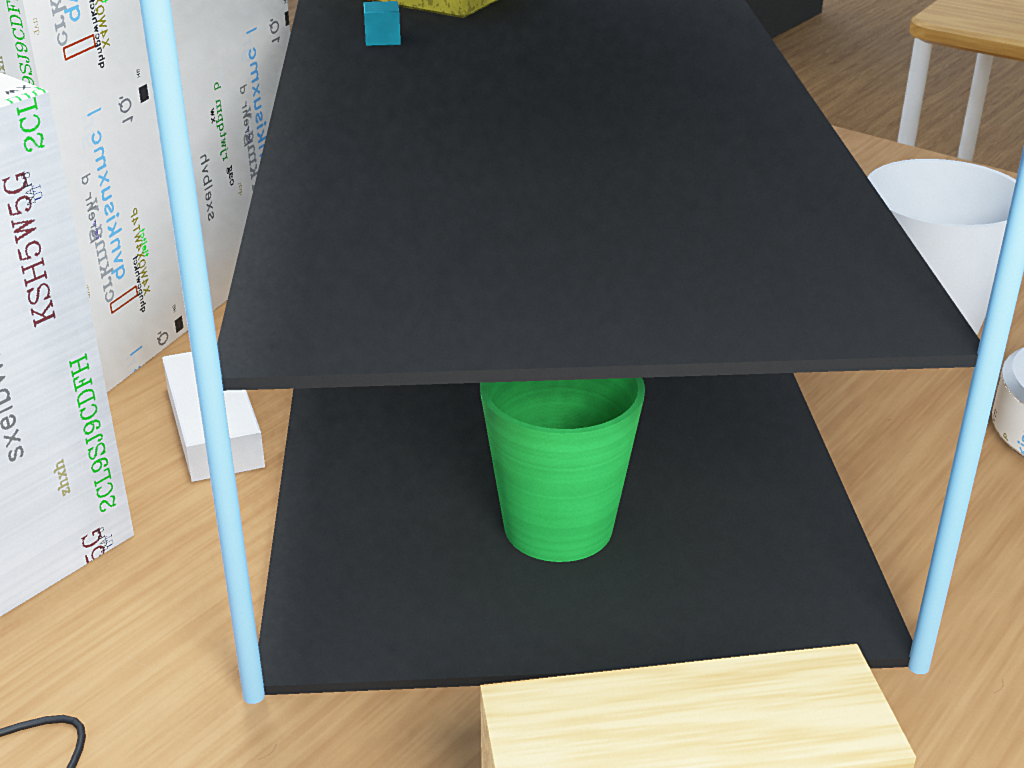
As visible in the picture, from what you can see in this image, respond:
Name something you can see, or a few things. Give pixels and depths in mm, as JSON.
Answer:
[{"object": "block", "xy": [382, 23], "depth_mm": 728}]

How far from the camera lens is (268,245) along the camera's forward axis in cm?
53.2

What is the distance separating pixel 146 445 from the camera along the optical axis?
2.210 ft

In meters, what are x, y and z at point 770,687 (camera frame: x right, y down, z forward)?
(0.085, 0.100, 0.441)

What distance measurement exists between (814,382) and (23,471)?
406 mm

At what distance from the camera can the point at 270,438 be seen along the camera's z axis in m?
0.679

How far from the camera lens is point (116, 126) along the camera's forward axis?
67.1 centimetres

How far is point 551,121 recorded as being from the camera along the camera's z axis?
2.109 feet

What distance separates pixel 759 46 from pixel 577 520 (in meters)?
0.311

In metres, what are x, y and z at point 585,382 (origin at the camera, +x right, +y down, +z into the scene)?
(0.033, -0.001, 0.602)

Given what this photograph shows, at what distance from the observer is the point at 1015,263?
0.440 meters

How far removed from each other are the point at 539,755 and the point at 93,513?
0.265m

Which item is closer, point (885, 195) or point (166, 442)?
point (166, 442)

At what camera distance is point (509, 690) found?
439 mm

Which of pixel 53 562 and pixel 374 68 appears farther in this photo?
pixel 374 68

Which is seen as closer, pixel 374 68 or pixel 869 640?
pixel 869 640

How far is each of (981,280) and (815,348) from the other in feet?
0.994

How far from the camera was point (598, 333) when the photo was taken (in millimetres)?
475
